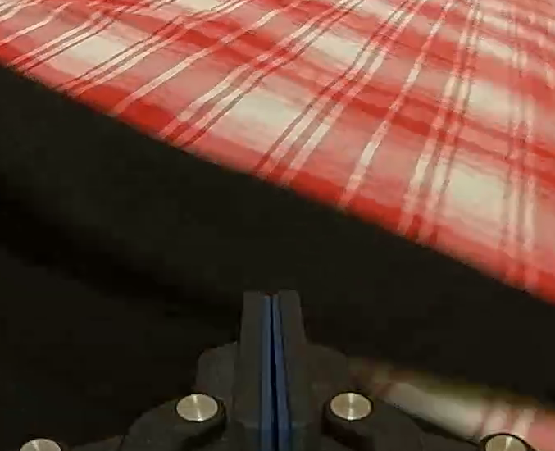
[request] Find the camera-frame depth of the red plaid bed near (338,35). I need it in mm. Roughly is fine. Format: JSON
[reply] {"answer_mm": 496}
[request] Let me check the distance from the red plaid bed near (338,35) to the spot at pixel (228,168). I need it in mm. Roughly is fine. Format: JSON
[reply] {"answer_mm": 290}
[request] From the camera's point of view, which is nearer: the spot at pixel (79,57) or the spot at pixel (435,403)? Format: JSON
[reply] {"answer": "spot at pixel (435,403)"}
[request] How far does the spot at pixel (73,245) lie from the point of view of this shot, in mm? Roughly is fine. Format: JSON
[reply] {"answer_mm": 225}
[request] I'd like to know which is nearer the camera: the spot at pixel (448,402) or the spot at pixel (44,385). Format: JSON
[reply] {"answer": "spot at pixel (44,385)"}
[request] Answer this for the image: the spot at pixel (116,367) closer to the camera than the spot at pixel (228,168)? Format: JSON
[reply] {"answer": true}
